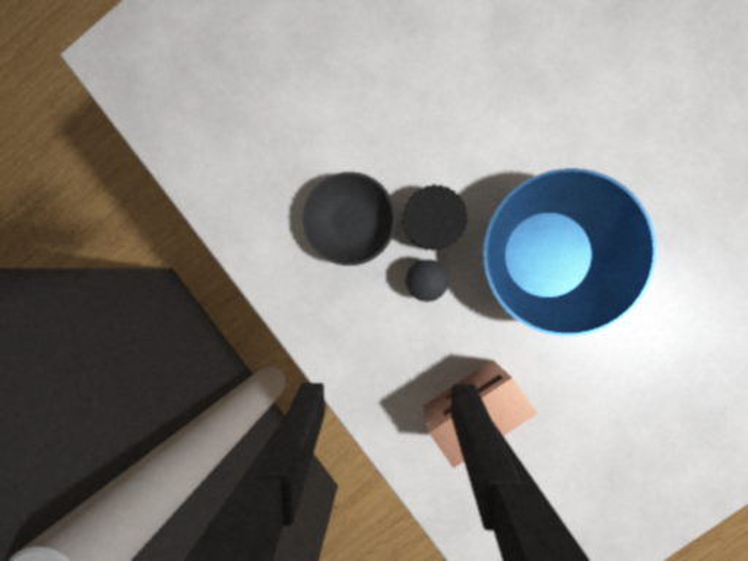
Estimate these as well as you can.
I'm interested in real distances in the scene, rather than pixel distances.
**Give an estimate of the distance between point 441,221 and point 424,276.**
about 52 millimetres

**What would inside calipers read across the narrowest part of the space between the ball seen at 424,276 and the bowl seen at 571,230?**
about 34 millimetres

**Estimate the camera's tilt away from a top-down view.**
about 4°

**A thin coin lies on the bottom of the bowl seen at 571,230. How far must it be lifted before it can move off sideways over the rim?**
about 43 millimetres

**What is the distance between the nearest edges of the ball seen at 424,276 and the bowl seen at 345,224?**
about 28 millimetres

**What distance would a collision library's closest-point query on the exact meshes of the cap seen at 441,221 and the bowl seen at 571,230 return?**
about 21 millimetres

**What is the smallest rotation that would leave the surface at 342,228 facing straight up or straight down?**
about 0°

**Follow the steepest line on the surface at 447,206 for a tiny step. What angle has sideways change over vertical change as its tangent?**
about 90°

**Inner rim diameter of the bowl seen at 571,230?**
about 131 millimetres

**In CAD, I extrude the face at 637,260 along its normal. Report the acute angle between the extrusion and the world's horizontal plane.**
about 27°

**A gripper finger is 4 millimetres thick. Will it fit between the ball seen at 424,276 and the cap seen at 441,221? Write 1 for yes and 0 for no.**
1

